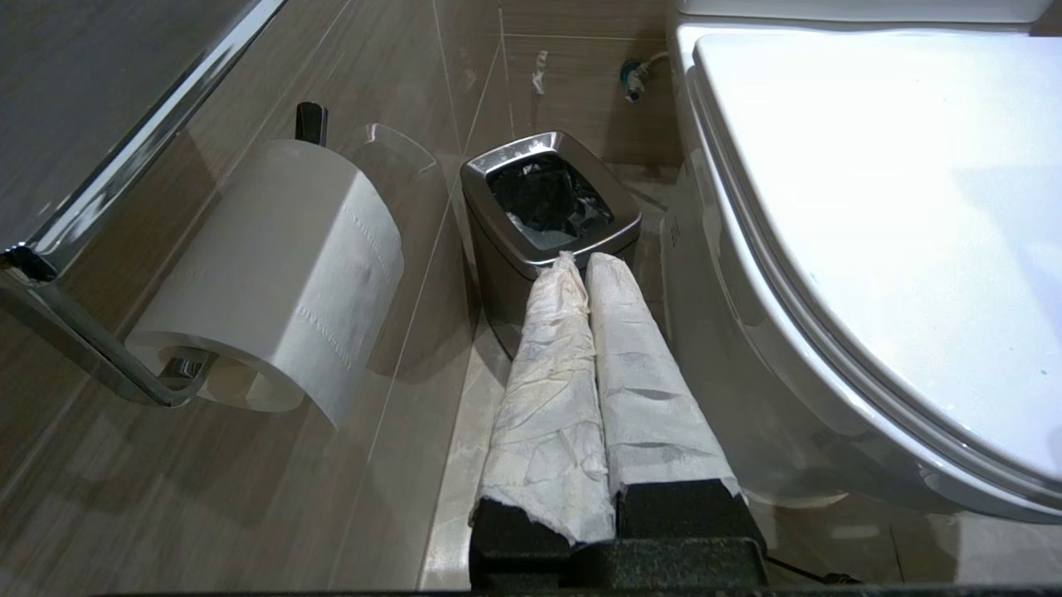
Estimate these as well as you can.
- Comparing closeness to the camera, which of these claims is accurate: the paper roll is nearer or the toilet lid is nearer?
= the paper roll is nearer
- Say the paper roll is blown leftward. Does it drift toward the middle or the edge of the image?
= the edge
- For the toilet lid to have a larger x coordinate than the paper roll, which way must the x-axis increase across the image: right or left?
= right
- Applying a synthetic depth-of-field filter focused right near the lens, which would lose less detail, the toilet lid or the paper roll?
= the paper roll
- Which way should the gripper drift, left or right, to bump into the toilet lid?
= right
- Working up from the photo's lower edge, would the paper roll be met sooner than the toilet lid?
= yes
